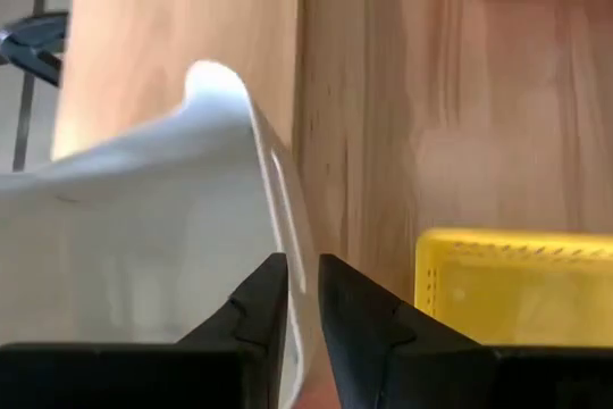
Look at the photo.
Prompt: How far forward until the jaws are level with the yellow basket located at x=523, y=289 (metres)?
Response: 0.083 metres

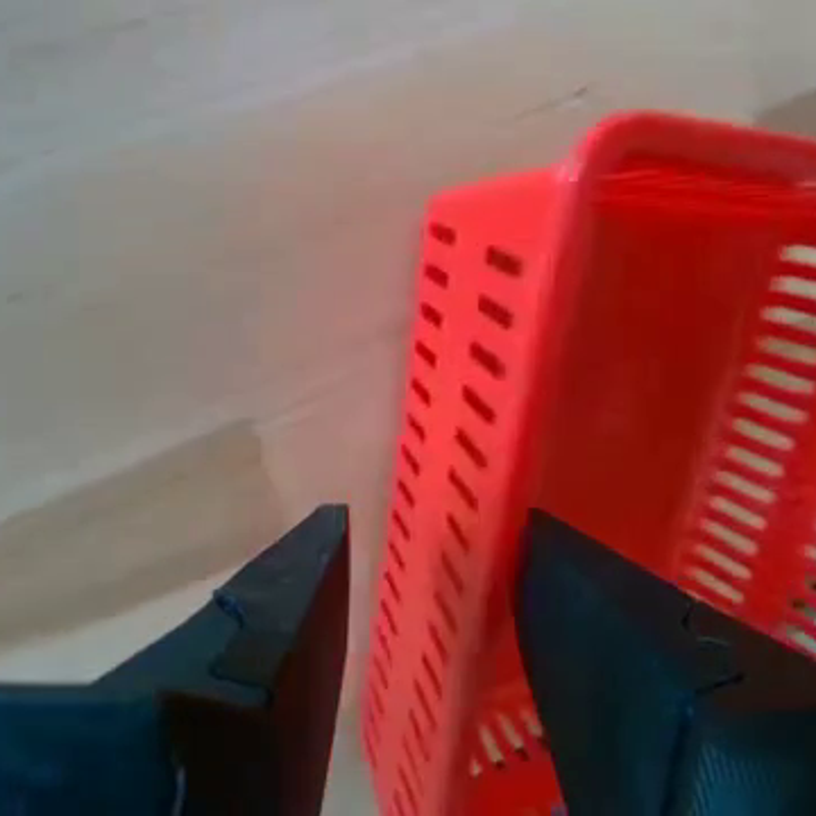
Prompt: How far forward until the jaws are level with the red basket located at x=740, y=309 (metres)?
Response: 0.077 metres

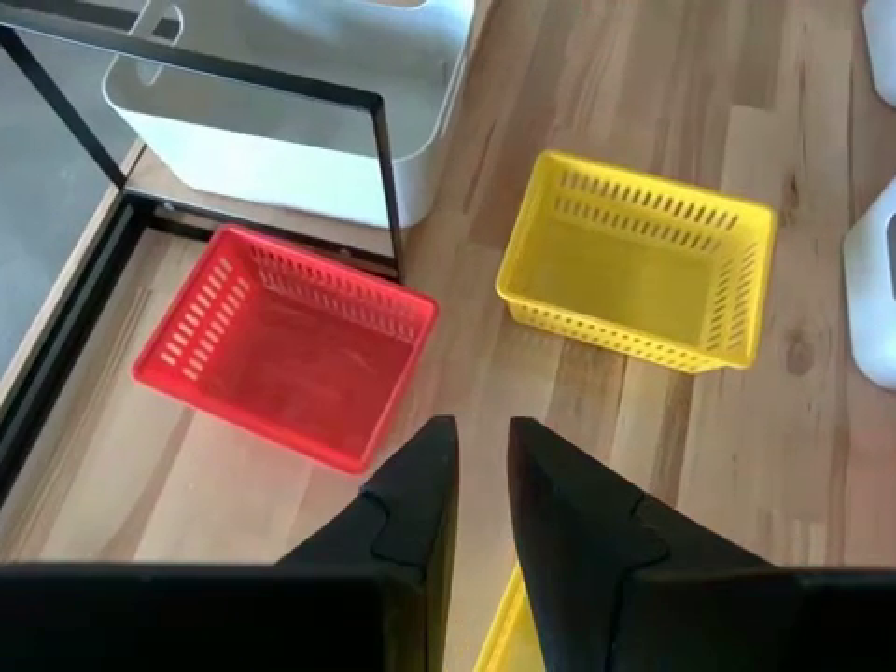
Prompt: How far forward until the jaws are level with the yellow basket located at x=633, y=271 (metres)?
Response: 0.320 metres

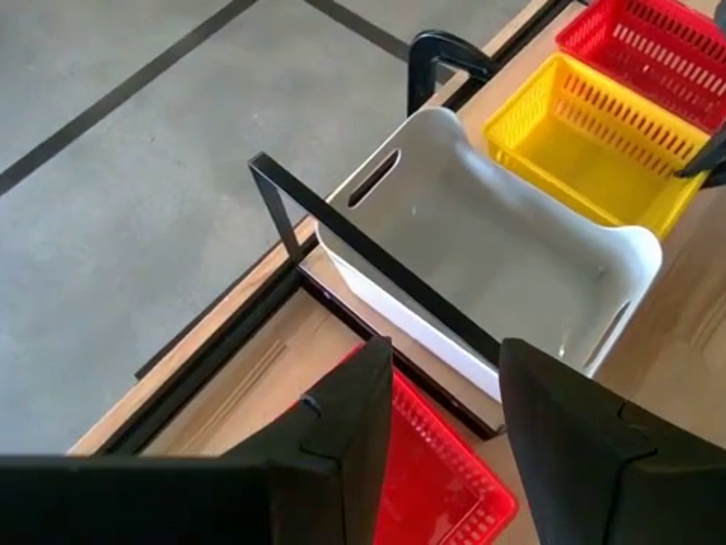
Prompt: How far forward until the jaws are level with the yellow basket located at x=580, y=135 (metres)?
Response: 0.379 metres

